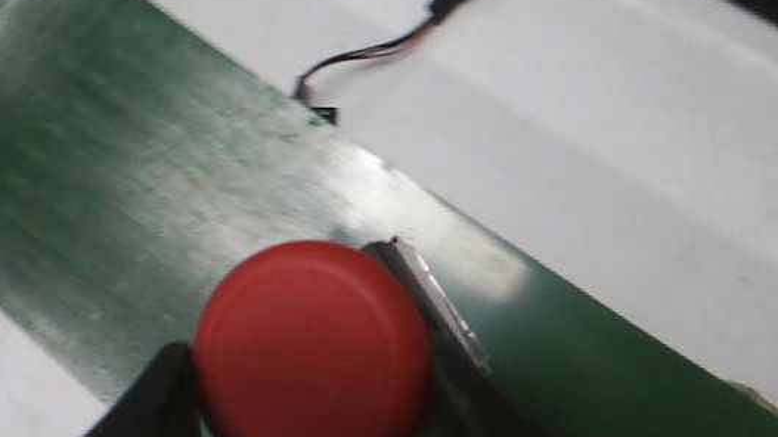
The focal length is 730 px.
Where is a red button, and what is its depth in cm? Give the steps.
Location: (313, 347)
Opposite edges: (197, 366), (428, 366)
Size in pixels = 428 - 197 = 231 px
Physical size ≈ 3.5 cm
Depth = focal length · physical size / size in pixels = 730 · 3.5 / 231 = 11.1 cm
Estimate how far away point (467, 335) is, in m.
0.275
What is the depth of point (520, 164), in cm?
35.9
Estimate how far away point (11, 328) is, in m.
0.387
